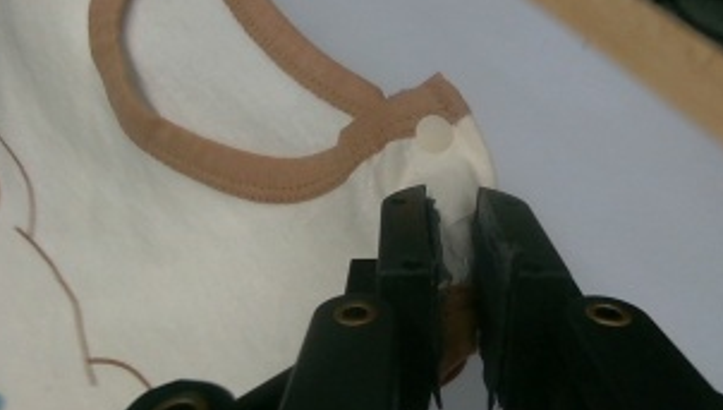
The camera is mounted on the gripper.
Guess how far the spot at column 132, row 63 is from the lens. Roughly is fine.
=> approx. 15 centimeters
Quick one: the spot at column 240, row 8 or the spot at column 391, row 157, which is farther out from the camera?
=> the spot at column 240, row 8
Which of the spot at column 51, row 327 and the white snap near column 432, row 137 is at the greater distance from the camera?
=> the spot at column 51, row 327
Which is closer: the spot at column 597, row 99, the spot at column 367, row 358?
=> the spot at column 367, row 358
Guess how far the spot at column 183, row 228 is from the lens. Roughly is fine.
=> approx. 14 centimeters
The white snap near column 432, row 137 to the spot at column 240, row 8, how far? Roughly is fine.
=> approx. 8 centimeters
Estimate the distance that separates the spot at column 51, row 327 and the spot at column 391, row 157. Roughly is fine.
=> approx. 13 centimeters
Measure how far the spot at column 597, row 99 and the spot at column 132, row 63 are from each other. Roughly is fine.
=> approx. 23 centimeters
